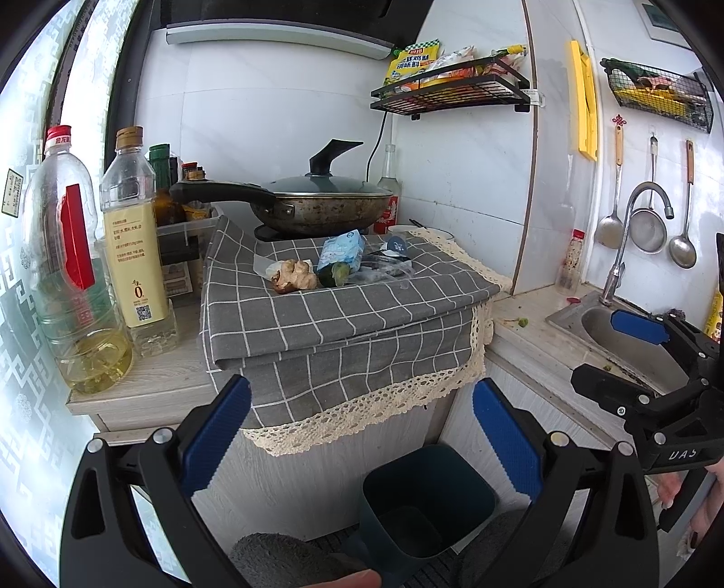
Relative to the camera, is the spot at <360, 152> nearer than the spot at <430, 301>? No.
How far does the spot at <360, 152> sit from the spot at <487, 389> (centimetres)? Tell me briefly. 76.1 cm or so.
So how far is the spot at <301, 424> from the spot at <430, 301> (centimetres)? Tell me briefly. Approximately 19.3 cm.
Which one is more in the foreground, the spot at <339, 249> or the spot at <339, 177>? Answer in a sentence. The spot at <339, 249> is nearer.
Does the spot at <301, 424> sit beyond the 40 cm mark from the camera? No.
Say the depth of the spot at <487, 389>. Report lengths in centimetres. Answer in a sentence. Its depth is about 9.1 cm.
Work out how far the spot at <285, 471> is from the camera's viewpoint. Report lengths in centimetres. Tell me briefly. Looks like 34.9 cm.
